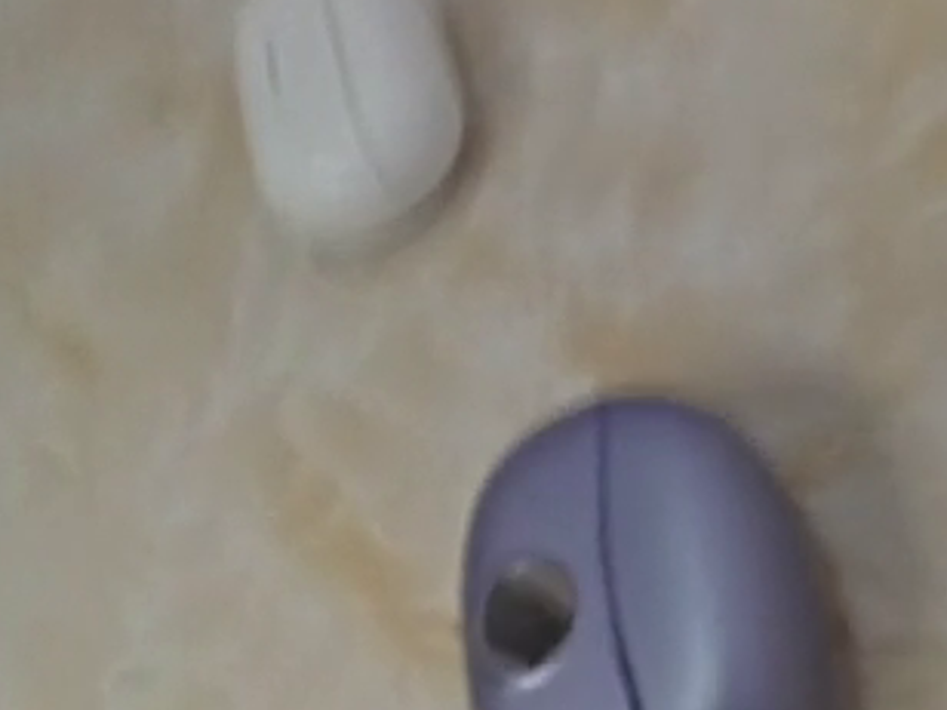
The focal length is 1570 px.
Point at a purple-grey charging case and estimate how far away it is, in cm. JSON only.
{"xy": [647, 610], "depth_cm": 18.8}
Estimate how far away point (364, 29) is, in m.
0.27
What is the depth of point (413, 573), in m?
0.24
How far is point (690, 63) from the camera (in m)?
0.26
